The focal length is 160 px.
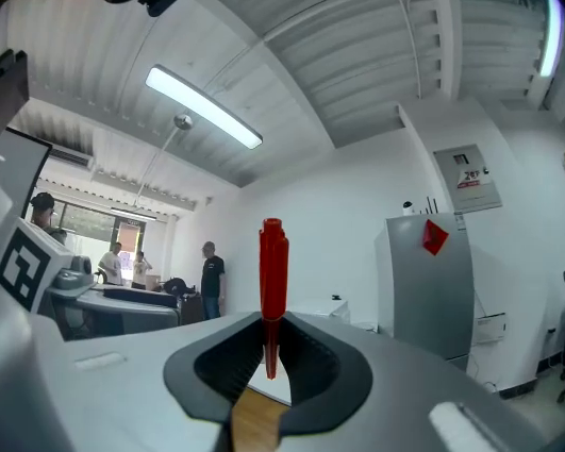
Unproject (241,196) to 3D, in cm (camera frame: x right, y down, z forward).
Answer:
(-71.4, -52.1, 270.3)

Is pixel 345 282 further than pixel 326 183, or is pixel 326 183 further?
pixel 326 183

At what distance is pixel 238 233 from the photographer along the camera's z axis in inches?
97.96

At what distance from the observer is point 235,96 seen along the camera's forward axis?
1.339 meters

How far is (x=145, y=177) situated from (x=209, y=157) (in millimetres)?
1326

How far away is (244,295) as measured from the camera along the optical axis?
212.2 cm

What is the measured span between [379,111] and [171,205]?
421.9 cm

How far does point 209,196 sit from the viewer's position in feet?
11.075

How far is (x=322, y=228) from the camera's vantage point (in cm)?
169.6

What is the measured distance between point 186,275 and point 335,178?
3.646 metres

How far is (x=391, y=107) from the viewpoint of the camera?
137.6cm

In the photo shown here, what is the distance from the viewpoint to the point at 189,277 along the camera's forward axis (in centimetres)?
317.4

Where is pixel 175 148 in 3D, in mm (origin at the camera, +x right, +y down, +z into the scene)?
(-1468, -1099, 1843)

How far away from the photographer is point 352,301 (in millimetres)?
1334

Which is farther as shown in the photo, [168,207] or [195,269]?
[168,207]

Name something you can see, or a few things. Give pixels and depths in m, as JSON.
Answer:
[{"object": "red marker", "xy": [271, 266], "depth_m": 0.078}]

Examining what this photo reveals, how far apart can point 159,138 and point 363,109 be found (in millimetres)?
2501
